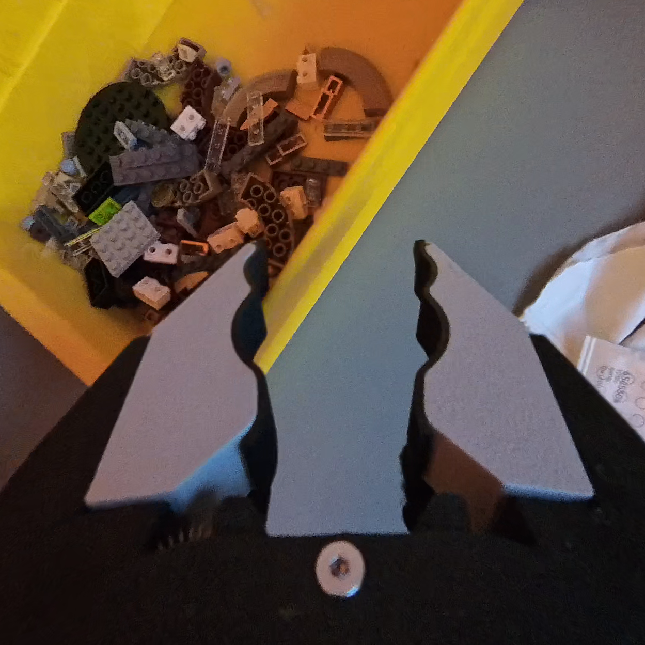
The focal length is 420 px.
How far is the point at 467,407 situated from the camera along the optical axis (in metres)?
0.076

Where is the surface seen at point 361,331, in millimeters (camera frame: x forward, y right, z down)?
(223, 22, 2)

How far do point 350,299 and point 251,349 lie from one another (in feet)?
0.397

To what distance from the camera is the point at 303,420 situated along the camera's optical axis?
0.234m

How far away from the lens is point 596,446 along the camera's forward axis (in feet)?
0.224

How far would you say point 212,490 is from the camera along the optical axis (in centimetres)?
7.1

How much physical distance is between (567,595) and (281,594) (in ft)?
0.108

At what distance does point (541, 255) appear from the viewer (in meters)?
0.197

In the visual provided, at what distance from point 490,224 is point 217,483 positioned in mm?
184

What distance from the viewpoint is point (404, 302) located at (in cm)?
21.6

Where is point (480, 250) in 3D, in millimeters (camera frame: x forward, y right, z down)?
(205, 82, -39)

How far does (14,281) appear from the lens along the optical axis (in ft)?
0.718

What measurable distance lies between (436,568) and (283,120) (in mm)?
213

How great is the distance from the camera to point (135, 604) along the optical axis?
5.3 centimetres

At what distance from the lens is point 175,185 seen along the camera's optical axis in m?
0.229

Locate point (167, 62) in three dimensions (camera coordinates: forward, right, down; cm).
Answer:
(23.3, -8.9, -15.4)

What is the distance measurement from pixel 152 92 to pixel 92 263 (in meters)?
0.105
